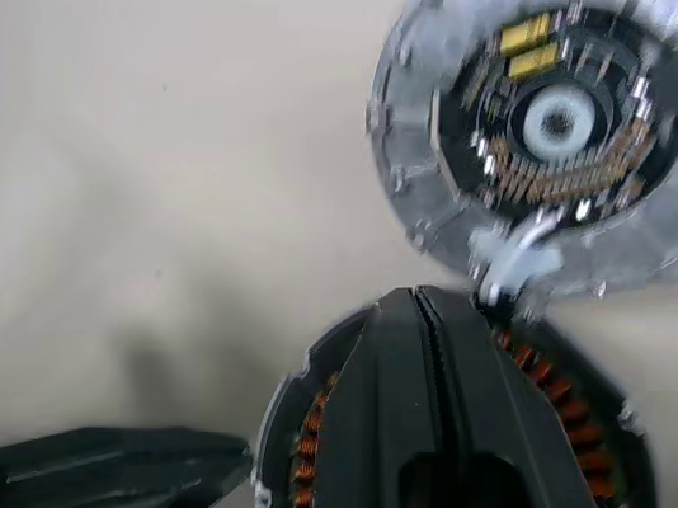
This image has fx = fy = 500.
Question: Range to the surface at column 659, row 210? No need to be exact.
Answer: 11 centimeters

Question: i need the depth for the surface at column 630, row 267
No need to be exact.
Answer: 11 centimeters

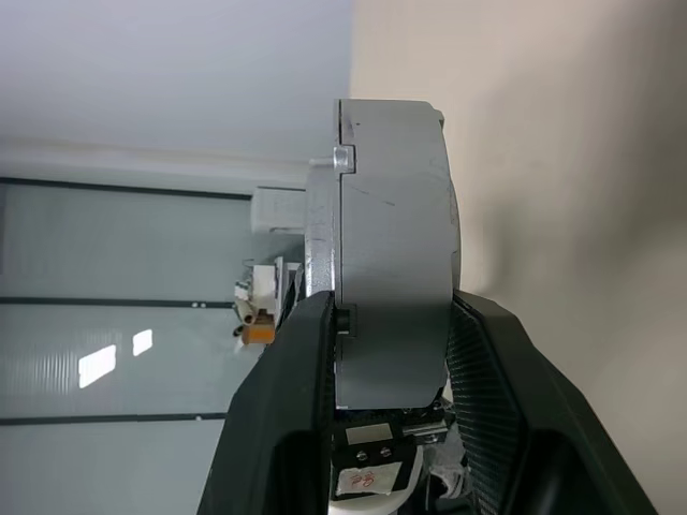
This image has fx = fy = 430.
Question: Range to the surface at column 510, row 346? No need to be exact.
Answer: 7 centimeters

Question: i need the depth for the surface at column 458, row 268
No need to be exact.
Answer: 9 centimeters

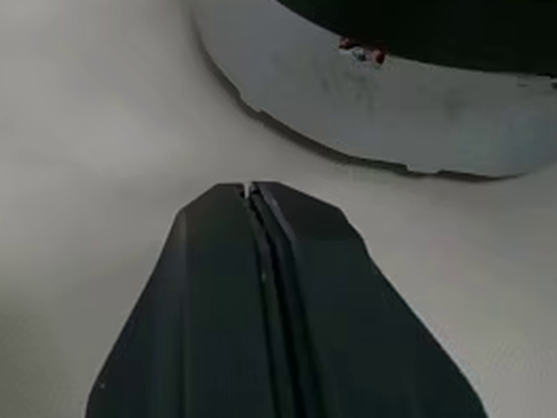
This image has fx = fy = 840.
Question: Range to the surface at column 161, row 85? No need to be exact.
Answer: 16 centimeters

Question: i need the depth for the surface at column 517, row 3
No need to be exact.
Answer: 12 centimeters

